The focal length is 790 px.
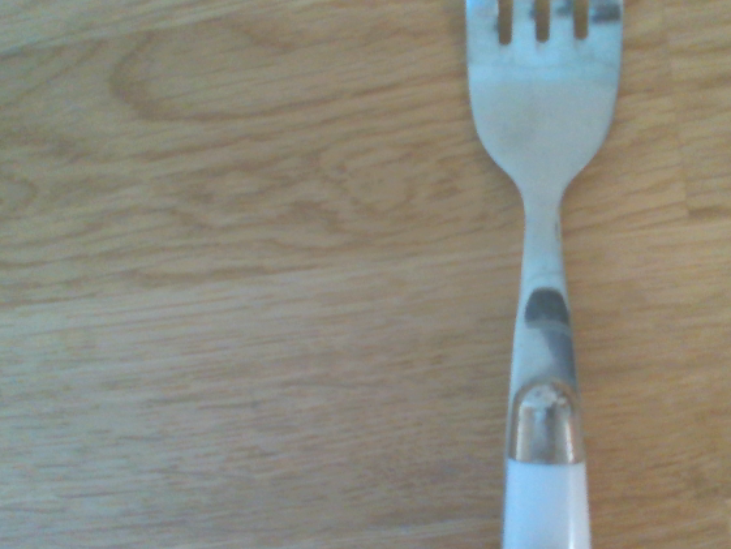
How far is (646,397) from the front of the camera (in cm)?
14.9

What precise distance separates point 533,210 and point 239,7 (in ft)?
0.233

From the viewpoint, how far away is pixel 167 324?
160 mm

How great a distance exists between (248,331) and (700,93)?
0.098 meters

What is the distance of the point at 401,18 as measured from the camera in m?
0.155

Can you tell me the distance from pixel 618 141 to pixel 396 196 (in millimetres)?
43

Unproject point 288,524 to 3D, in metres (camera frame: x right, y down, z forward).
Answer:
(-0.015, 0.050, 0.157)

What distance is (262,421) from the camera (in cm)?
15.8

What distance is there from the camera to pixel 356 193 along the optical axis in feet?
0.509

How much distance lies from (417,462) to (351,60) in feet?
0.262

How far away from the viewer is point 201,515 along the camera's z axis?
0.159 m

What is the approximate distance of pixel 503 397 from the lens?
0.152m

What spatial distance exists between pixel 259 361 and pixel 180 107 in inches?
2.10

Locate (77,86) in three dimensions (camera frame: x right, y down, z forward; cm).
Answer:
(-5.8, -3.8, 16.3)

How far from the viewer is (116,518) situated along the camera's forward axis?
0.162 m

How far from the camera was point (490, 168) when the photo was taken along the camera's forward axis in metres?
0.153

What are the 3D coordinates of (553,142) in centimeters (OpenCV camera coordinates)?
(3.5, -2.5, 14.7)

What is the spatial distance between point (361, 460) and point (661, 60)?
0.314 feet
